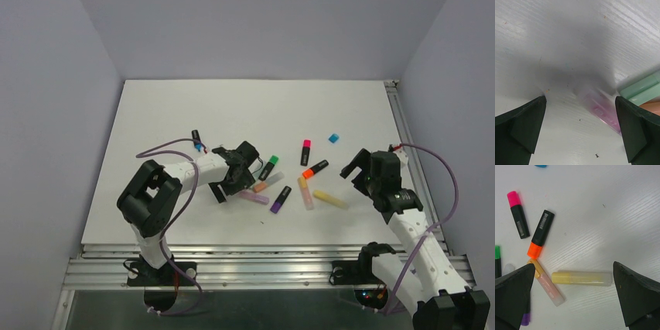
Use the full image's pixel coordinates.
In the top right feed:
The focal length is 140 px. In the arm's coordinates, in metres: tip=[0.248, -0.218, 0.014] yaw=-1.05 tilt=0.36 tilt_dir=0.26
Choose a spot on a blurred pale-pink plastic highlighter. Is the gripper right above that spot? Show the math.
Blurred pale-pink plastic highlighter: at (601, 111)
Going straight down, the gripper lands at: (580, 97)
Error right in the image ≈ 0.025 m
Error up in the image ≈ -0.019 m
Image right, in the arm's axes = (cos(yaw), sin(yaw)) = (cos(-1.05), sin(-1.05)) = (0.498, -0.867)
Image up, in the arm's axes = (-sin(yaw), cos(yaw)) = (0.867, 0.498)
Move = error right * image right + error up * image up = 0.025 * (0.498, -0.867) + (-0.019) * (0.867, 0.498) = (-0.004, -0.031) m
Target = tip + move = (0.248, -0.218) + (-0.004, -0.031) = (0.244, -0.249) m
Length of the move = sqrt((-0.004)^2 + (-0.031)^2) = 0.031 m
Lined up (within 0.02 m)? 0.031 >= 0.02, so no
